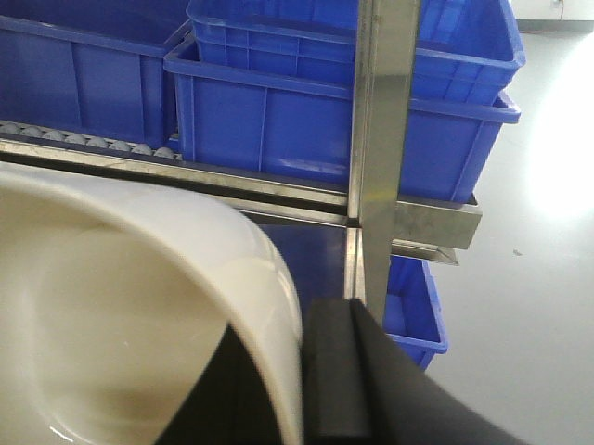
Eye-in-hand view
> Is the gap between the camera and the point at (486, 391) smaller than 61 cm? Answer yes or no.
No.
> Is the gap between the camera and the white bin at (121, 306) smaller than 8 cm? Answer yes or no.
No.
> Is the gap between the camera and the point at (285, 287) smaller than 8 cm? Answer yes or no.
No.
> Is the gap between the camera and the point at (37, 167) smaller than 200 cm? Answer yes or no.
Yes.
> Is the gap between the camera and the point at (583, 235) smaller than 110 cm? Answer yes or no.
No.
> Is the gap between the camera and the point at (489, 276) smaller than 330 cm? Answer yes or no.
Yes.
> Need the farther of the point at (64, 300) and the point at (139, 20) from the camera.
The point at (139, 20).
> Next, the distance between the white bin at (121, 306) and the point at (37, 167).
61.2 cm.
